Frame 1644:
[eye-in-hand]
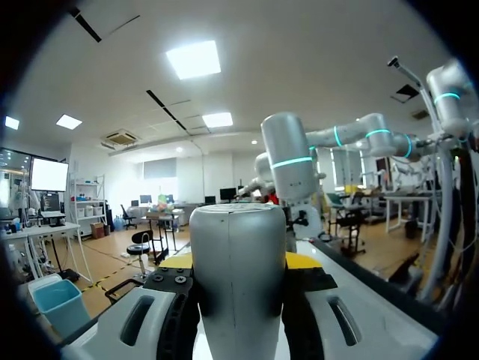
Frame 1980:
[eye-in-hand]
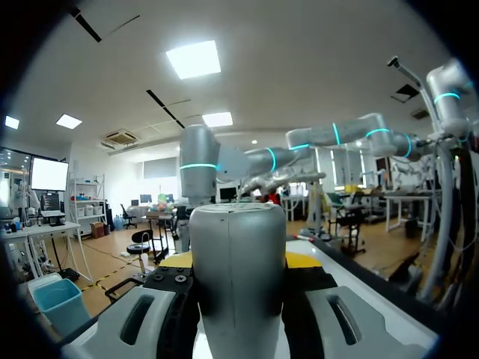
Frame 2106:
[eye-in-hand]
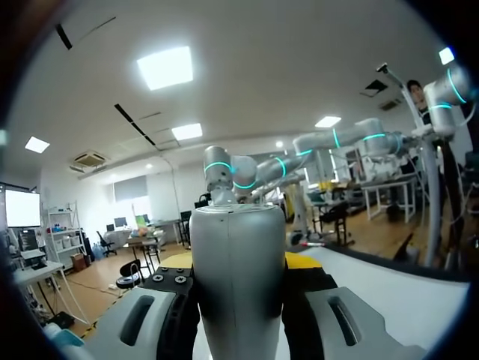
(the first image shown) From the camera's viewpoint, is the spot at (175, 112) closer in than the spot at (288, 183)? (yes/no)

No

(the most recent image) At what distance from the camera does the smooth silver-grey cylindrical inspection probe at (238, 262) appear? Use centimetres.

7

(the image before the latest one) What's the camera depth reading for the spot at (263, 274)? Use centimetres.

7

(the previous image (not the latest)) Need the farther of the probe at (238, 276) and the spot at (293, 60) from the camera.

spot at (293, 60)

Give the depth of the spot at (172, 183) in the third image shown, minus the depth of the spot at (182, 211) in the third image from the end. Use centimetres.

192

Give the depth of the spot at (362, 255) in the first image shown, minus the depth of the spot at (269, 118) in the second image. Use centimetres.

-173

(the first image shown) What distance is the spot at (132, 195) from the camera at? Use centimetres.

475

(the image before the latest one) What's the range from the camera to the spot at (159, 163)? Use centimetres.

488

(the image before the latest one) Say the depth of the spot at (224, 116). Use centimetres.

314

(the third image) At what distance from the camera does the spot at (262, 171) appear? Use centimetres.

70

